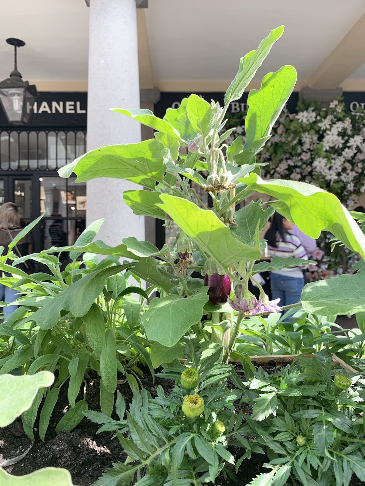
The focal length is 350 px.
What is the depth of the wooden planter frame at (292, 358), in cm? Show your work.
Opposite edges: (250, 357), (351, 366)
True span ≈ 26.6 cm
Span in the image = √((351 - 250)² + (366 - 357)²) = 101 px
Distance from the camera = focal length · true span / span in the image = 350 · 26.6 / 101 = 92.2 cm
